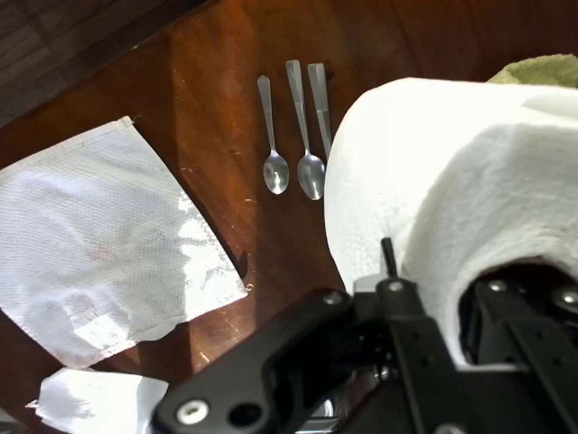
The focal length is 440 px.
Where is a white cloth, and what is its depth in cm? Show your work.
Location: (93, 241)
Edges: (39, 152), (135, 344)
Span in the image = sqrt((135 - 39)^2 + (344 - 152)^2) = 215 px
Physical span ≈ 27.9 cm
Distance from the camera = focal length * physical span / span in the image = 440 * 27.9 / 215 = 57.1 cm
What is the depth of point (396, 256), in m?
0.146
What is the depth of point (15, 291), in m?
0.561
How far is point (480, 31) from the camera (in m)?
0.490
